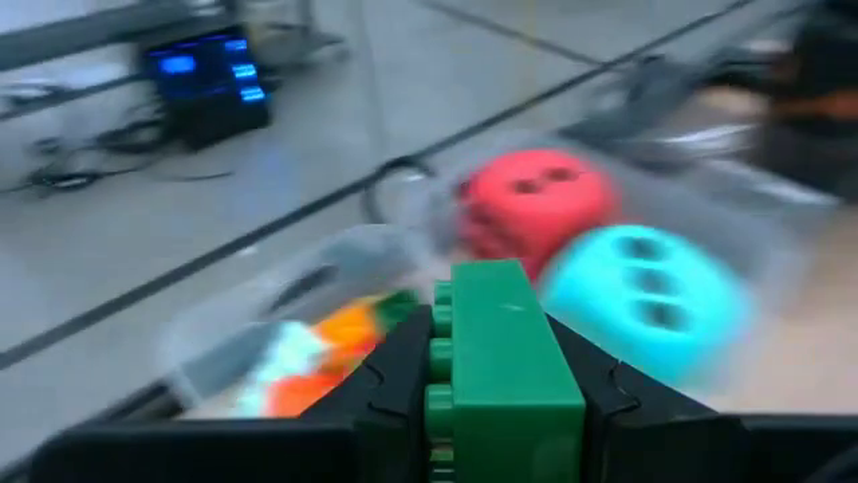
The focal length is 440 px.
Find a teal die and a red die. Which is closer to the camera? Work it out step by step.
Teal die: pixel (638, 290), depth ≈ 21.4 cm
Red die: pixel (538, 196), depth ≈ 26.8 cm
Depths: 21.4 < 26.8
Closer to the camera: teal die
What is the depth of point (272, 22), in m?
2.783
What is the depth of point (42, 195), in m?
1.911
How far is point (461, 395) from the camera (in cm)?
6.5
